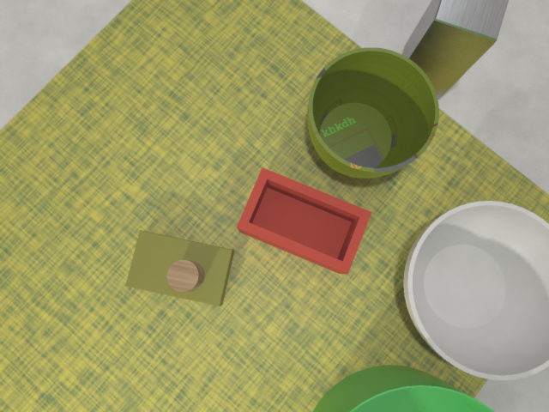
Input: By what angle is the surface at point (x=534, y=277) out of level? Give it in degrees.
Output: about 55 degrees
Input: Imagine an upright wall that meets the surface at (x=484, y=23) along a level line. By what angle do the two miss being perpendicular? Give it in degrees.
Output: about 0 degrees
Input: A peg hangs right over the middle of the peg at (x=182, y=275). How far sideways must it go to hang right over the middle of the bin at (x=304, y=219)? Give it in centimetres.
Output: about 9.0cm
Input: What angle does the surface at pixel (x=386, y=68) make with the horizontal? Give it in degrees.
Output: about 84 degrees
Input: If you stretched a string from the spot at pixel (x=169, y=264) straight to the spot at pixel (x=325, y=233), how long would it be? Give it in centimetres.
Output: about 11.8cm
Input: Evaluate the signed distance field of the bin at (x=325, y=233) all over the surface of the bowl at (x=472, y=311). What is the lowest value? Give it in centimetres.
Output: about 3.3cm
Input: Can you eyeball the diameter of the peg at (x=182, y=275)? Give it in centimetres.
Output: about 2.1cm
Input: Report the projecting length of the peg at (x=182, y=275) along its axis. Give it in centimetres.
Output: about 2.7cm
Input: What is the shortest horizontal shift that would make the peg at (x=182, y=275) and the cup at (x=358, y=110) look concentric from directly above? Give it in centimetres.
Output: about 16.6cm
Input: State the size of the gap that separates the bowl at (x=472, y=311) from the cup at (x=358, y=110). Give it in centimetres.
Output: about 4.1cm
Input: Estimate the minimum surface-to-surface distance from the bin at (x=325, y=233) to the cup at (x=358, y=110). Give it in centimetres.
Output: about 1.8cm
